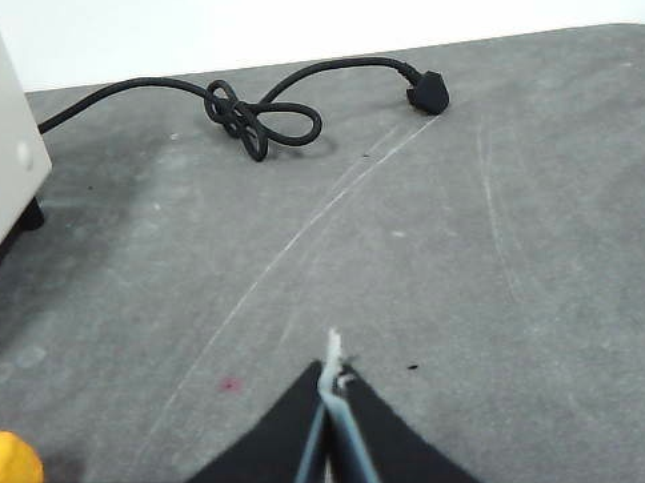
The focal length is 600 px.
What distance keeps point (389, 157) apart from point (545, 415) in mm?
274

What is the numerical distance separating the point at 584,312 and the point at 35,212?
36.9cm

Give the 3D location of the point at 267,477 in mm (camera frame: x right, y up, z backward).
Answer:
(-7, -32, -80)

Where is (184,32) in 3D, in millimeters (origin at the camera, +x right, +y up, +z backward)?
(-161, 245, -715)

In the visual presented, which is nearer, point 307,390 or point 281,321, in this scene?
point 307,390

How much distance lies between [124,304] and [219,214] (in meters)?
0.106

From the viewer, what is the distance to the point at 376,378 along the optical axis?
0.928ft

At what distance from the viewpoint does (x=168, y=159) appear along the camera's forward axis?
525 mm

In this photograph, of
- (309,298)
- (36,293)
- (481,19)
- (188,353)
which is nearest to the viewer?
(188,353)

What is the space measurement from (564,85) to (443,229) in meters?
0.283

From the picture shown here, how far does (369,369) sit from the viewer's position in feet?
0.946

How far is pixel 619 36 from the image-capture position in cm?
68.7

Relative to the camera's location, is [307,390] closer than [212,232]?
Yes

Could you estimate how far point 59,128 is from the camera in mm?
610

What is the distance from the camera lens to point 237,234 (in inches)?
15.99

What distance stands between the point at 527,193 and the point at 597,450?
0.213 metres

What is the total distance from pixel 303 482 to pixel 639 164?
1.386 feet

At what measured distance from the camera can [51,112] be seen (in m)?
0.663

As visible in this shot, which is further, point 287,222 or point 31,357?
point 287,222

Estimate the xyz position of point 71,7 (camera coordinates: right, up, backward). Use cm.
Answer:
(-28.2, 26.3, -69.1)

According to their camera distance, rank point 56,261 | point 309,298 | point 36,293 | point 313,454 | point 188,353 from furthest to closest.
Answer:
1. point 56,261
2. point 36,293
3. point 309,298
4. point 188,353
5. point 313,454

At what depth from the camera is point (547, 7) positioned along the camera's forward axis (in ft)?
2.350

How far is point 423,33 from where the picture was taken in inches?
28.77
